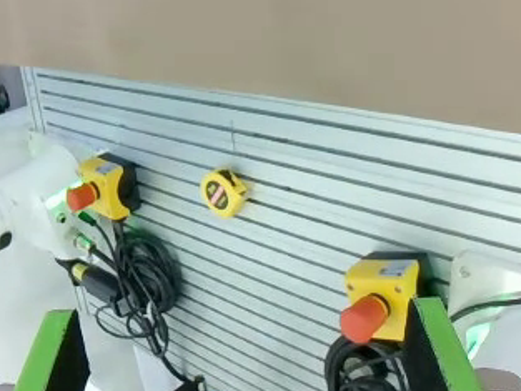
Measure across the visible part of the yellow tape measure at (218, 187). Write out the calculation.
Actual size ~ 5.9 cm
Opposite edges: (206, 175), (239, 208)
Size in the image = sqrt((239 - 206)**2 + (208 - 175)**2) = 47 px
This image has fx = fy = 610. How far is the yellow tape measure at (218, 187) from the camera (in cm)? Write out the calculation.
Depth = focal length * actual size / size in the image = 610 * 5.9 / 47 = 76.6 cm
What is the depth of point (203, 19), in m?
0.50
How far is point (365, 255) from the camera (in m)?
0.65
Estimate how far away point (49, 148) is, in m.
1.02
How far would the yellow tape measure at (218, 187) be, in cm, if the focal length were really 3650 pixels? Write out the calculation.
Depth = focal length * actual size / size in the image = 3650 * 5.9 / 47 = 458.2 cm
